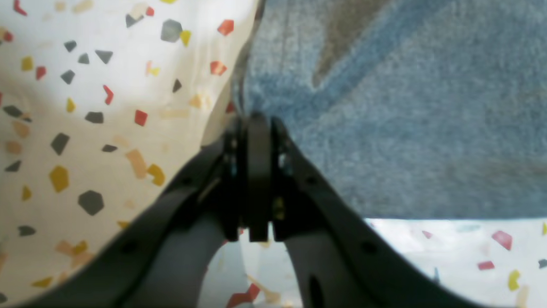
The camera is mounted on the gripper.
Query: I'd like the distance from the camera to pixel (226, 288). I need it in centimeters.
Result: It's about 16.5cm away.
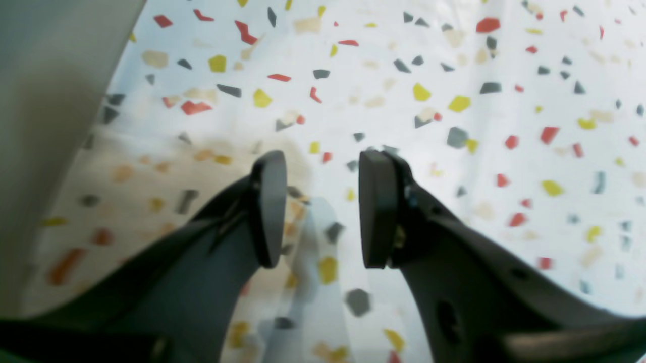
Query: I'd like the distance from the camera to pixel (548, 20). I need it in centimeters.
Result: It's about 18.5cm away.
